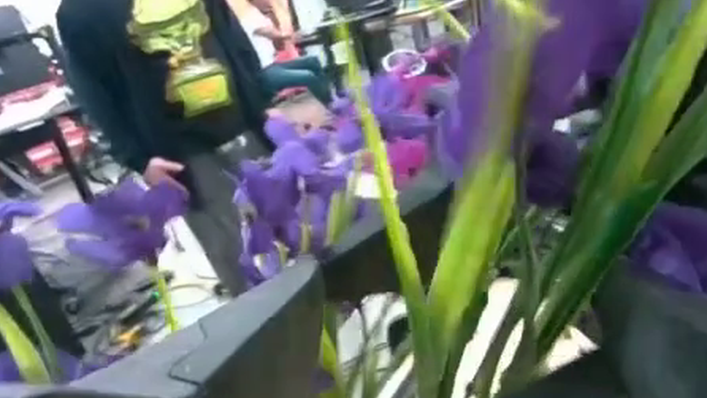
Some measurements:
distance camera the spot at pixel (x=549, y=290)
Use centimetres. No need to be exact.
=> 11
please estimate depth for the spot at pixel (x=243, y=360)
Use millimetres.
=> 69
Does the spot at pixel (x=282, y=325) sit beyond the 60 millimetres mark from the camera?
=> yes
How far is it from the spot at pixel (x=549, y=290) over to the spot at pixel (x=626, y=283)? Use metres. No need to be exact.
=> 0.02
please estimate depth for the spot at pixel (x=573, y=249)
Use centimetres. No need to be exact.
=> 10
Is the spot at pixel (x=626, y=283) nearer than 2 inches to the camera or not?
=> no
